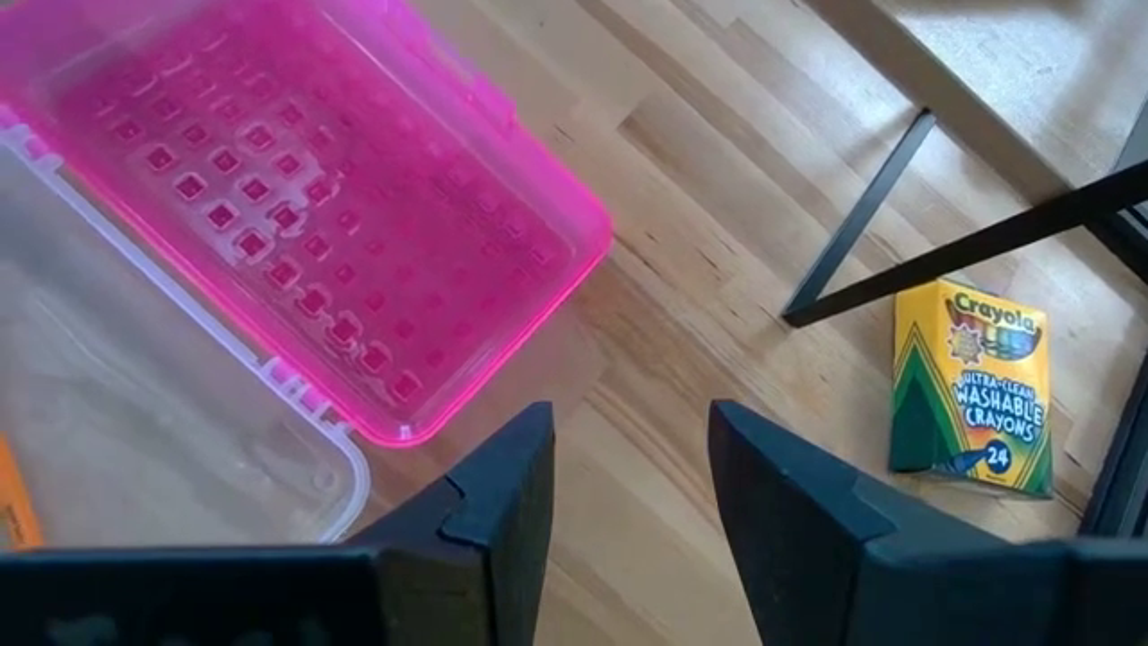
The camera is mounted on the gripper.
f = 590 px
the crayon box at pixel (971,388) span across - 7.8 centimetres
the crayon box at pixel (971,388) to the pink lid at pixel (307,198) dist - 32.2 centimetres
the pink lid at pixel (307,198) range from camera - 25.0 centimetres
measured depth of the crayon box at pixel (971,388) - 28.5 centimetres
